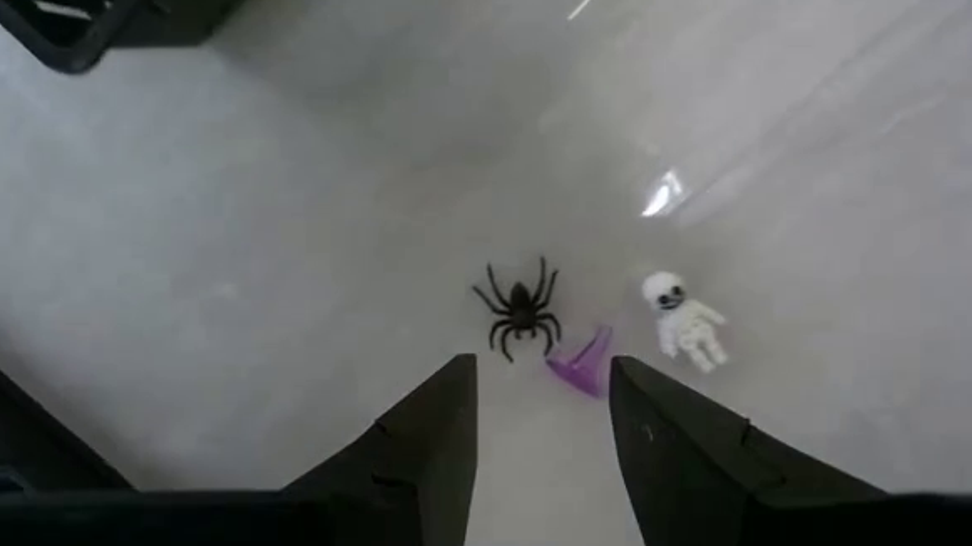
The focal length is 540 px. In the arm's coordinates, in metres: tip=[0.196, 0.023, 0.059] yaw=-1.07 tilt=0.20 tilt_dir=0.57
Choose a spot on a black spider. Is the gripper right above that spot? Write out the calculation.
Black spider: at (519, 307)
Where the gripper would land: (531, 311)
Offset right in the image: about -0.004 m
Offset up in the image: about 0.001 m
Image right, in the arm's axes = (cos(yaw), sin(yaw)) = (cos(-1.07), sin(-1.07)) = (0.480, -0.877)
Image up, in the arm's axes = (-sin(yaw), cos(yaw)) = (0.877, 0.480)
Move = offset right * image right + offset up * image up = -0.004 * (0.480, -0.877) + 0.001 * (0.877, 0.480) = (-0.001, 0.004) m
Goal = tip + move = (0.196, 0.023) + (-0.001, 0.004) = (0.195, 0.027) m
Length of the move = sqrt((-0.001)^2 + 0.004^2) = 0.004 m
Lined up (within 0.02 m)? 0.004 < 0.02, so yes
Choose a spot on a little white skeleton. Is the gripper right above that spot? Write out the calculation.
Little white skeleton: at (683, 319)
Where the gripper would land: (531, 311)
Offset right in the image: about 0.047 m
Offset up in the image: about 0.000 m
Image right, in the arm's axes = (cos(yaw), sin(yaw)) = (cos(-1.07), sin(-1.07)) = (0.480, -0.877)
Image up, in the arm's axes = (-sin(yaw), cos(yaw)) = (0.877, 0.480)
Move = offset right * image right + offset up * image up = 0.047 * (0.480, -0.877) + 0.000 * (0.877, 0.480) = (0.023, -0.041) m
Goal = tip + move = (0.196, 0.023) + (0.023, -0.041) = (0.219, -0.018) m
Length of the move = sqrt(0.023^2 + (-0.041)^2) = 0.047 m
Lined up (within 0.02 m)? 0.047 >= 0.02, so no
